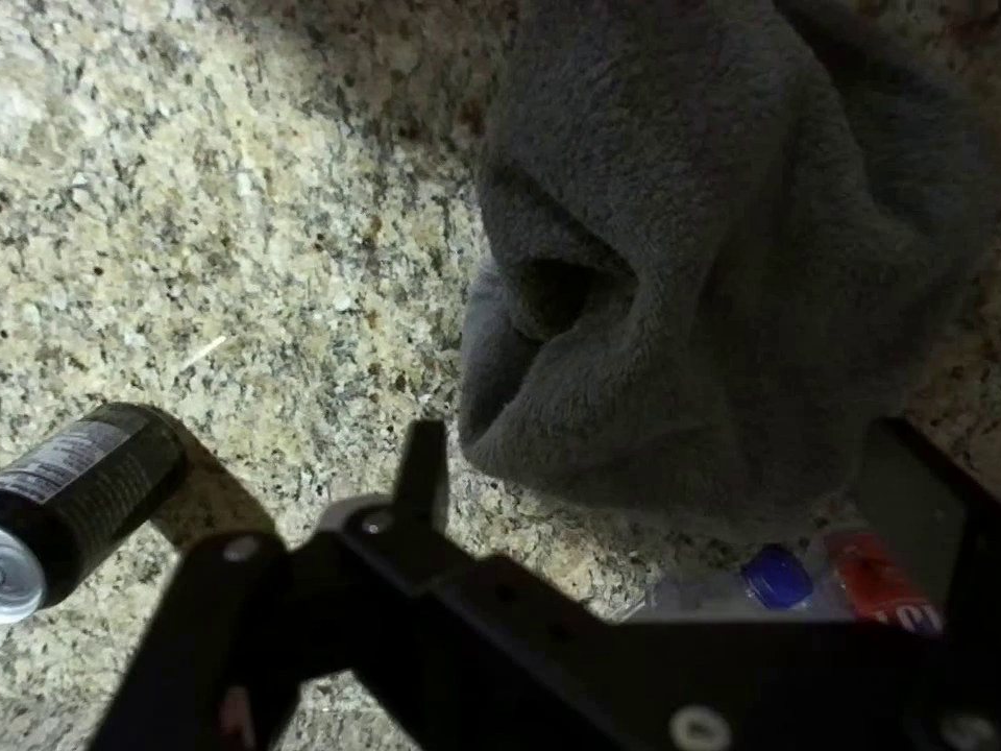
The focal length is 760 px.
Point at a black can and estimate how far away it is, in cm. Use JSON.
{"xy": [58, 511], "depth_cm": 34.4}
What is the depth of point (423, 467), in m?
0.14
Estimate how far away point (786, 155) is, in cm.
28.1
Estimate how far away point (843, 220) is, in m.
0.29
